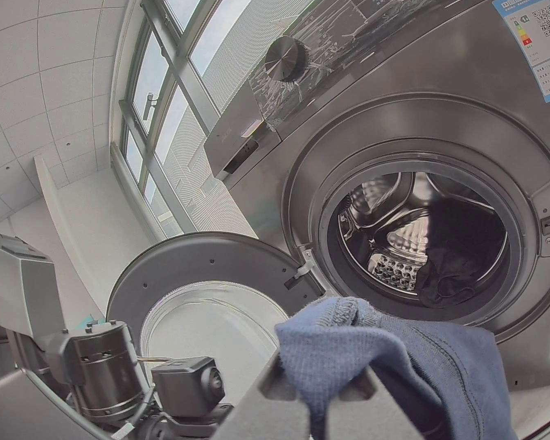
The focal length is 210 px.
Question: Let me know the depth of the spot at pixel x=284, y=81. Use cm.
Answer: Approx. 24.2 centimeters

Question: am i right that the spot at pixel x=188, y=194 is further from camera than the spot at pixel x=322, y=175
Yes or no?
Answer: Yes

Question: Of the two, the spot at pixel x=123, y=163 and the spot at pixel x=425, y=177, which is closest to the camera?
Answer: The spot at pixel x=425, y=177

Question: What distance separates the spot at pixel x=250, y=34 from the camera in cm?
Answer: Approx. 100.4 centimeters

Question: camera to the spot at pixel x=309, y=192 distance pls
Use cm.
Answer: Approx. 32.8 centimeters

